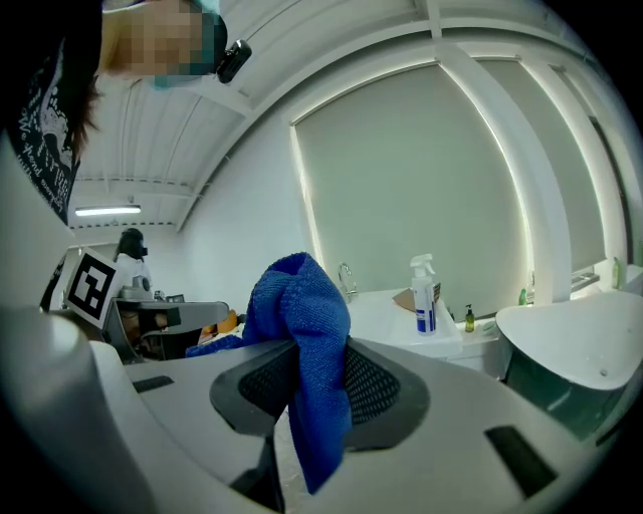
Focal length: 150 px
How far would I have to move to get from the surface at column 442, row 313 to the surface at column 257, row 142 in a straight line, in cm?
~216.2 centimetres

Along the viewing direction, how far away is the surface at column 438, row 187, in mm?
~784 millimetres

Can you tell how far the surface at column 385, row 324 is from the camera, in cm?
~53.1 centimetres

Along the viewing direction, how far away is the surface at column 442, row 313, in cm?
~44.9 centimetres

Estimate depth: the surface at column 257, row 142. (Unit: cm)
~138.6 centimetres

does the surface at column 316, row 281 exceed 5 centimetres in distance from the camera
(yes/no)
yes

